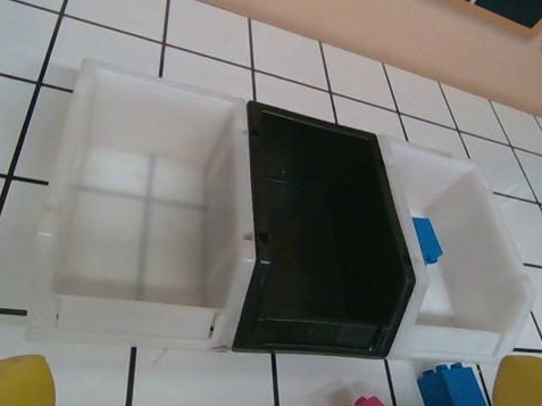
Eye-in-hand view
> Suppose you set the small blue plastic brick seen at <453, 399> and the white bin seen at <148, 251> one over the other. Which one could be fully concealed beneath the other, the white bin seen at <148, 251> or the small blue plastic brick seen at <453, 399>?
the small blue plastic brick
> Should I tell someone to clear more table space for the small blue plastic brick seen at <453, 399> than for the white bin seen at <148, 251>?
no
